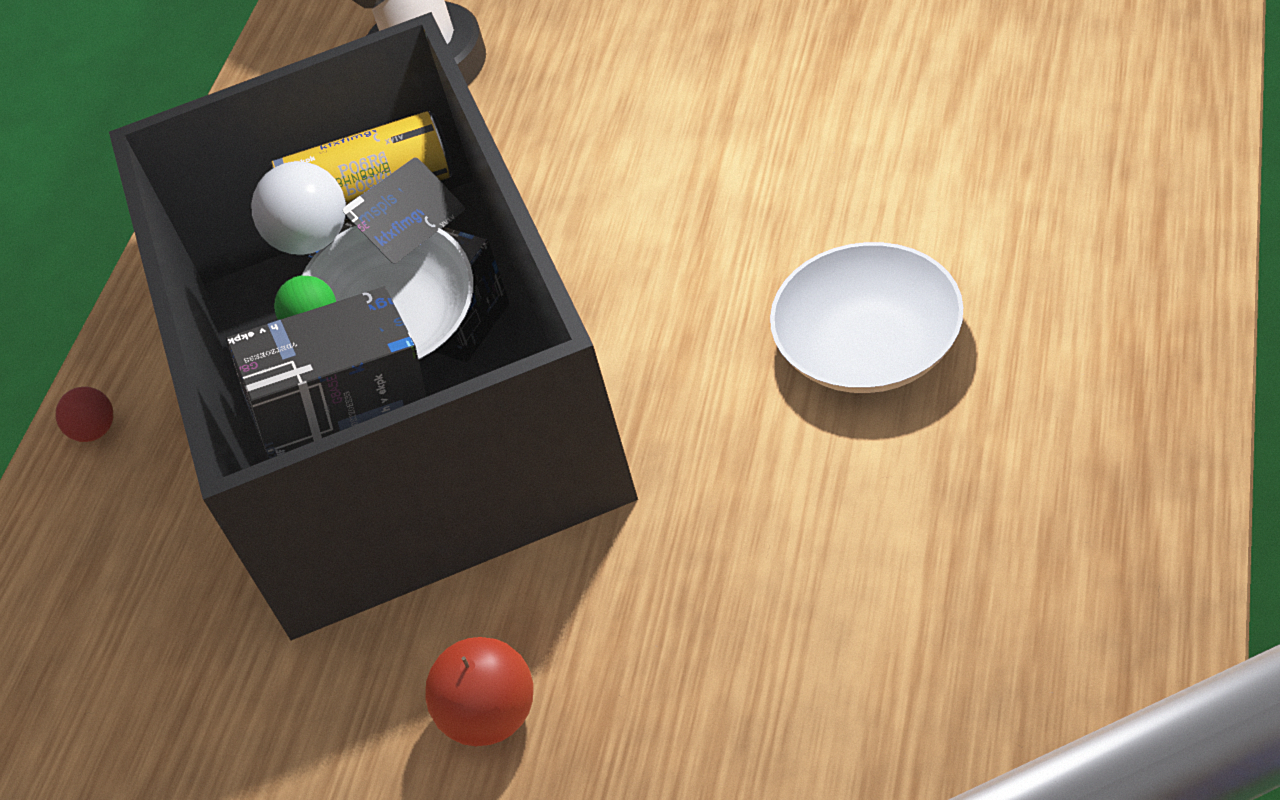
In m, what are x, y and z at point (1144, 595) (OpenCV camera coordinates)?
(0.323, 0.125, 1.126)

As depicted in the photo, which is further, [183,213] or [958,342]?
[183,213]

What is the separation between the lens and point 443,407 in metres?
1.10

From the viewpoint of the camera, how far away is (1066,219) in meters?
1.34

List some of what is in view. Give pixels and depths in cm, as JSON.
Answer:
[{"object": "card", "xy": [403, 210], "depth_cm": 127.5}, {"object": "ball", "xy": [84, 414], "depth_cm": 133.2}]

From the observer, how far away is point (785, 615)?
1161 mm

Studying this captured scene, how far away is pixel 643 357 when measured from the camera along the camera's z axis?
4.336ft

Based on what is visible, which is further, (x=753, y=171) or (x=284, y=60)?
(x=284, y=60)

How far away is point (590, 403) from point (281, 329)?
21.0cm

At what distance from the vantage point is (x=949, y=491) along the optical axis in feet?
3.94

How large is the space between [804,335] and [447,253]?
0.27m

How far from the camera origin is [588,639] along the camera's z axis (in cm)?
117.5

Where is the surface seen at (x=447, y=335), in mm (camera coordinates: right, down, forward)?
(-135, -45, 1237)

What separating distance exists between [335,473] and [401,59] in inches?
15.63

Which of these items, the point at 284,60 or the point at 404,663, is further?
the point at 284,60

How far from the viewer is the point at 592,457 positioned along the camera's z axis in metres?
1.19

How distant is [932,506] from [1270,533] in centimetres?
111.0

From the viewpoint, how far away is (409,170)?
1.29m
